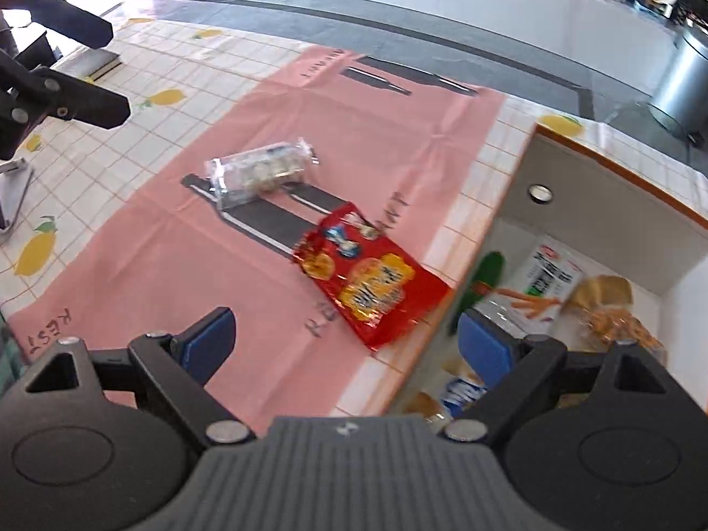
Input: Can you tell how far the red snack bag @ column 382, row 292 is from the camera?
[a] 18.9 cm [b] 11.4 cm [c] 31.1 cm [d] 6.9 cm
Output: c
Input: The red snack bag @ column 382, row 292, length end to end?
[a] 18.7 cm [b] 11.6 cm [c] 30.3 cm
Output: b
